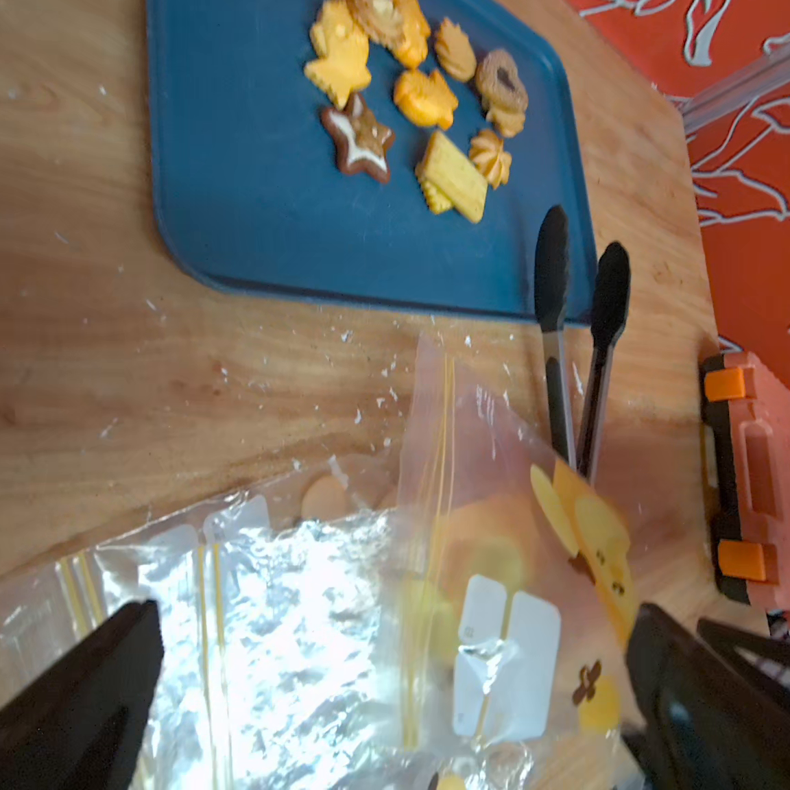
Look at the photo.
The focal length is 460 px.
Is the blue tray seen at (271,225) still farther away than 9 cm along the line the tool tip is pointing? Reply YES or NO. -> YES.
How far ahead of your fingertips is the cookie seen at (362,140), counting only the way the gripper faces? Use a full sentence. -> Only counting the approach direction, the cookie seen at (362,140) is forward of the fingertip plane by 23.3 cm.
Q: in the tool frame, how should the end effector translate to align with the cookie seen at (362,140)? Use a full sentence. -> Relative to where the gripper currently aims, the cookie seen at (362,140) lies 1.9 cm left and 7.6 cm up.
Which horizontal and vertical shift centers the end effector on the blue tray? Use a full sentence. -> For the TCP to aim directly at the blue tray, the required in-plane correction is 6.5 cm left and 4.0 cm up.
